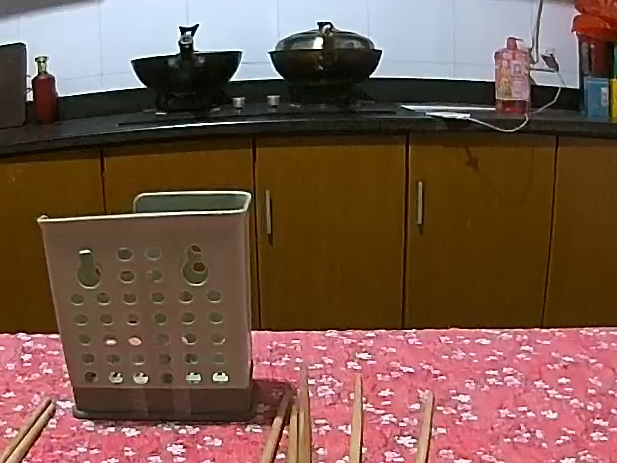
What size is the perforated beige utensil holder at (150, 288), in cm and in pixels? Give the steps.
Real size ~ 15.5 cm
Edges: (145, 193), (147, 418)
Size in the image = sqrt((147 - 145)**2 + (418 - 193)**2) = 225 px
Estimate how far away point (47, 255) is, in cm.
36.7
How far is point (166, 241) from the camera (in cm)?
36.2
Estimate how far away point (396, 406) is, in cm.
42.7
